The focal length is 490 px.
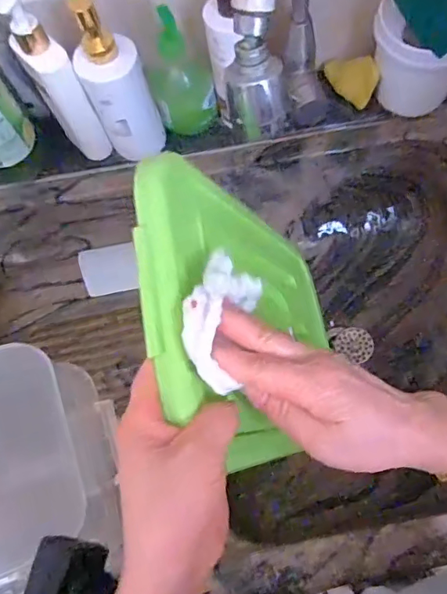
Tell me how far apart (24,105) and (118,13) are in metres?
0.172

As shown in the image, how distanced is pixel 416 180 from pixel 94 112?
46.8 centimetres

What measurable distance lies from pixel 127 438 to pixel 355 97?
23.68 inches

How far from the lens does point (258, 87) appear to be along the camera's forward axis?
0.370 metres

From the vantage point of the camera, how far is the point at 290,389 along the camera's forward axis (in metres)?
0.279

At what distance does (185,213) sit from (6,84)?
40.8 cm

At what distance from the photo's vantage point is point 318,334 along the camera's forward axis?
1.814 feet

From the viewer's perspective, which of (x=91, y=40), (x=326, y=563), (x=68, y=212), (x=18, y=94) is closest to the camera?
(x=326, y=563)

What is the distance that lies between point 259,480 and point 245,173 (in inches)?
16.64

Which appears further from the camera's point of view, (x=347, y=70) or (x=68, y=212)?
(x=68, y=212)

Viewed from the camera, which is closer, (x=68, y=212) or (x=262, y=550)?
(x=262, y=550)

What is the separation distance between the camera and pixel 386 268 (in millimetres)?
806

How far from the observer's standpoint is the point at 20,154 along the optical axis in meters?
0.673

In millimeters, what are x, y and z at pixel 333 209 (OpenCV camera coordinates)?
(181, -143, 793)

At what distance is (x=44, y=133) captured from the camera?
0.713 meters

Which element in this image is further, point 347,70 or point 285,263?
point 347,70

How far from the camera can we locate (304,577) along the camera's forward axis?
0.483 m

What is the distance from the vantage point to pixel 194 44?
0.623 m

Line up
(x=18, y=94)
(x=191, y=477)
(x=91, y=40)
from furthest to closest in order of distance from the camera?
(x=18, y=94)
(x=91, y=40)
(x=191, y=477)

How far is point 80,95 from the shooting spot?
61.8cm

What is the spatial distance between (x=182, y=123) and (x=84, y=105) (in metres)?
0.128

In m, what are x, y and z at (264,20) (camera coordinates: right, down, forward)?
(0.029, -0.195, 0.344)

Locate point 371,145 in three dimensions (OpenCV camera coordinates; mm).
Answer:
(224, -229, 724)
